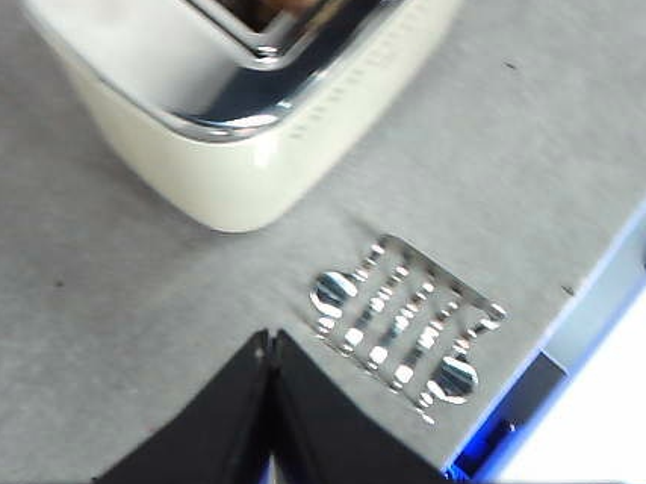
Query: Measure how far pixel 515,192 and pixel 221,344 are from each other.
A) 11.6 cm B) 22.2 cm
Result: B
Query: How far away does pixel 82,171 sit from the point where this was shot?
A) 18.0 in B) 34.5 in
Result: A
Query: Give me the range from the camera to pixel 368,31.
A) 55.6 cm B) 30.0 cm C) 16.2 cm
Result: B
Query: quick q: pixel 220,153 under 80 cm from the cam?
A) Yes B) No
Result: A
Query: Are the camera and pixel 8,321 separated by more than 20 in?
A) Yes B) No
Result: B
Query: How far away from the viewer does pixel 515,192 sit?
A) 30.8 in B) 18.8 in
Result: B
